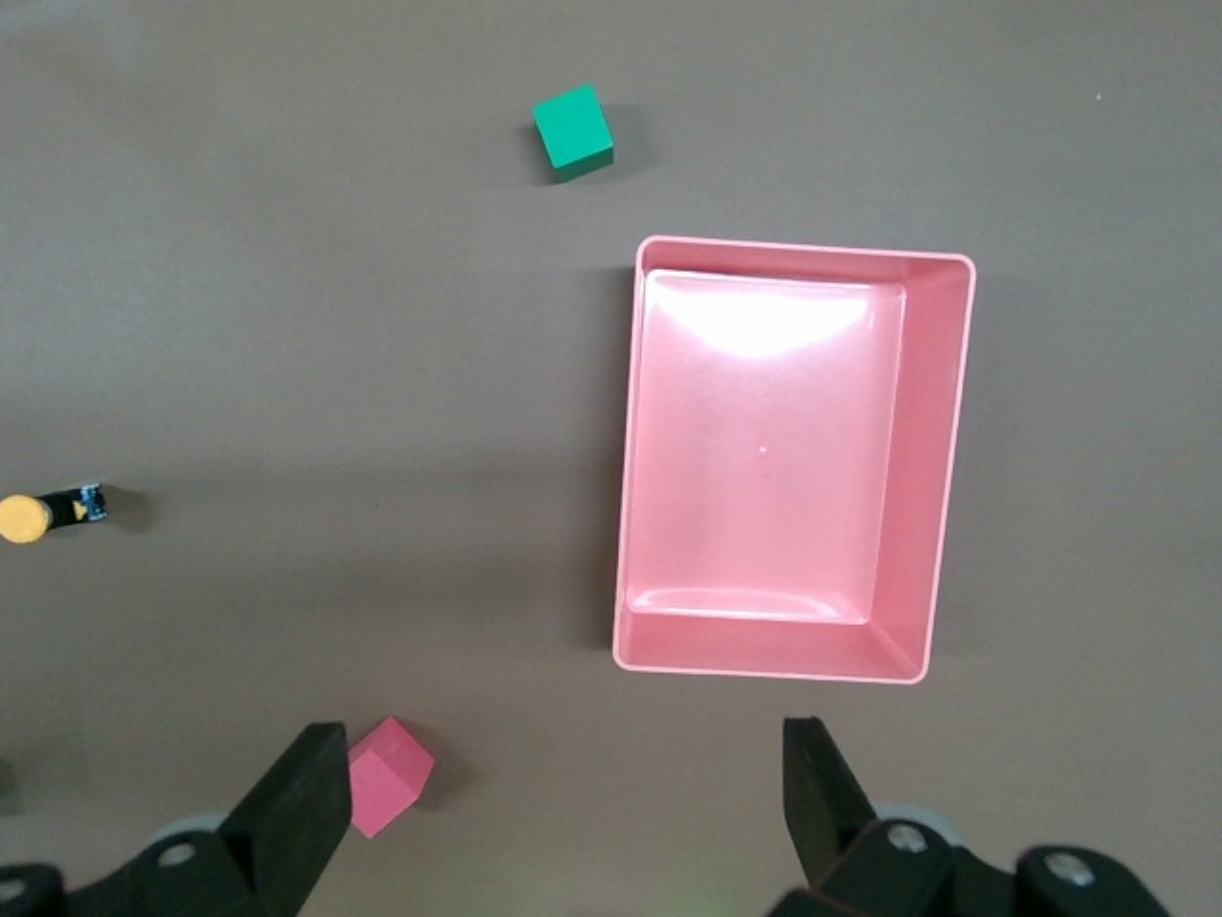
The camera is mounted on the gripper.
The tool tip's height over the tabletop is 48.5 centimeters.
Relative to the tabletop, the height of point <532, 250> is 0.0 centimeters.
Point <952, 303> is 7.5 centimeters above the tabletop.
